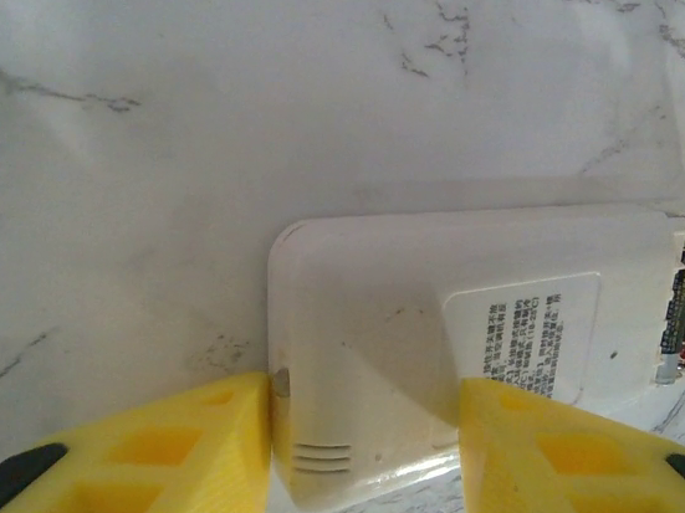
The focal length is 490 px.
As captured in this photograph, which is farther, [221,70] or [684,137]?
[684,137]

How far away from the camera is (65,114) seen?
6.9 cm

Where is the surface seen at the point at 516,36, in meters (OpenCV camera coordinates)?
(0.036, -0.045, 0.098)

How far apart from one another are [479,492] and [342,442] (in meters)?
0.02

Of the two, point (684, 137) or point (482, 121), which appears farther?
point (684, 137)

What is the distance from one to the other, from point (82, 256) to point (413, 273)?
5.2 centimetres

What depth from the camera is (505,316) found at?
3.55 inches

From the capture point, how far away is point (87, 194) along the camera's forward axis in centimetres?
7.3

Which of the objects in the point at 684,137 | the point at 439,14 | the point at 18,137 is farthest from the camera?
the point at 684,137

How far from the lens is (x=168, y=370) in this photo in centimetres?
8.5

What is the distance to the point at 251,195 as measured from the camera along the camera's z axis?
0.273ft

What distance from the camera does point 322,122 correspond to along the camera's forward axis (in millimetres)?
85

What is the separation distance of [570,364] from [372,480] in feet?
0.16

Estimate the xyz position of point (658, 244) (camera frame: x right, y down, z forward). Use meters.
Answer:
(0.072, -0.003, 0.107)

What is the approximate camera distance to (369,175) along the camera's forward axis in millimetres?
92

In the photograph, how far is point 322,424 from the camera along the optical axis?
0.266ft

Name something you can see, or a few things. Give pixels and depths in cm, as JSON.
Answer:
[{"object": "remote", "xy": [364, 312], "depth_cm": 7.9}, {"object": "white label", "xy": [526, 348], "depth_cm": 9.5}]

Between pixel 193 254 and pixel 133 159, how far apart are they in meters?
0.02
